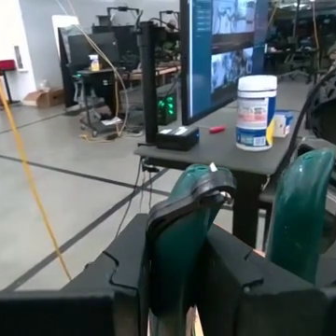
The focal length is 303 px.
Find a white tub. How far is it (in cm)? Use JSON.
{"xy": [256, 111], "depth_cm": 90.3}
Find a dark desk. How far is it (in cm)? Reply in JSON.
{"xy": [209, 153], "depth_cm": 97.4}
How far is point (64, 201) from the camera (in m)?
3.168
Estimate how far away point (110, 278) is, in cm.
6.2
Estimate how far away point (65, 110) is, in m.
6.707
